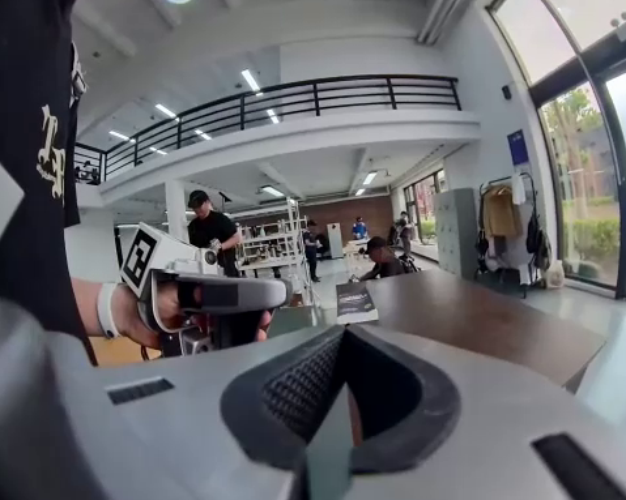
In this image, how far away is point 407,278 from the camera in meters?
1.271

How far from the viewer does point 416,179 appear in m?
4.949

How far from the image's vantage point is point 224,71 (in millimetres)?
3409

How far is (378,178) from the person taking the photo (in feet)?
16.244

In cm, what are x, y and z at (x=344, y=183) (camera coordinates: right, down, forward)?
(84.6, -185.4, 522.4)

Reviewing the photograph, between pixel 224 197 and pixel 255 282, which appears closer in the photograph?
pixel 255 282

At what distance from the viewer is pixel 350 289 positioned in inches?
49.24

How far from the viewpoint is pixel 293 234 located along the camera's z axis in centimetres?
298.7

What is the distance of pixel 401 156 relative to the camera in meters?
3.954

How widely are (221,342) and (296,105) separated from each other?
3615mm

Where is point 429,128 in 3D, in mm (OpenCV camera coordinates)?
(1776, -1899, 2401)

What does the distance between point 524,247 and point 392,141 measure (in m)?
2.536

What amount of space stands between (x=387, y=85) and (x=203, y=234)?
373.0 centimetres

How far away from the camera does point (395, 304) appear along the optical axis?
92.8 cm

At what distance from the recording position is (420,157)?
4.124 meters

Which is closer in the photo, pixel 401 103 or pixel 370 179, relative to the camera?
pixel 401 103

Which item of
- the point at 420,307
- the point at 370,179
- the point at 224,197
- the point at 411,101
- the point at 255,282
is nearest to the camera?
the point at 255,282

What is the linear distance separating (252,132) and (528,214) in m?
4.175

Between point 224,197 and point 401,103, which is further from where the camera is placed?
point 224,197

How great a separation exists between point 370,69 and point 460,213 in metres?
3.115

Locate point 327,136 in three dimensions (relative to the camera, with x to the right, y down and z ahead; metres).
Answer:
(0.175, -1.675, 2.633)

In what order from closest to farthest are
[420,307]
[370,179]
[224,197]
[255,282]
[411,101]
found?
1. [255,282]
2. [420,307]
3. [411,101]
4. [224,197]
5. [370,179]

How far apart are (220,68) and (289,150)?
10.561 feet
